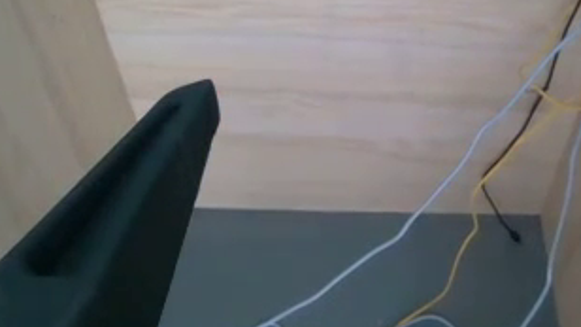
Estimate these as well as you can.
What's the z-distance of the surface at 272,276 from the camera (m)?

around 1.113 metres

Measure the straight-line distance from the surface at 331,155 to the surface at 368,101. In m, please.

around 0.146 metres

What distance separates the surface at 419,70 from the camera (m)?

around 0.897 metres

